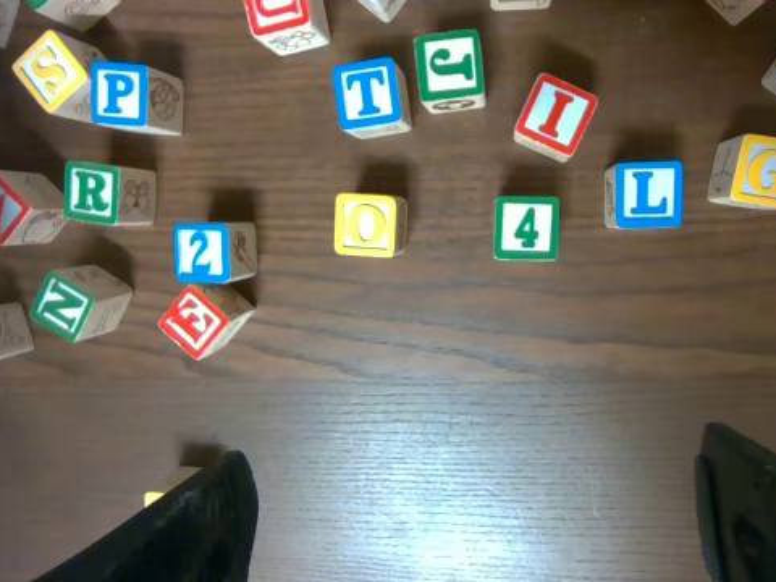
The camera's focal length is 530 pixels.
Operator: How far is the yellow block at (369, 212) from where the fingertips are?
Robot: Something like 18.1cm.
Operator: How do I reposition the tool tip sideways and up or down so it's aimed at the cube at (760, 164)?
Robot: The move is 13.6cm right and 2.4cm up.
Operator: How far in the gripper's pointing direction does the cube at (760, 164) lie beyond the fingertips?
Robot: Roughly 16.8cm.
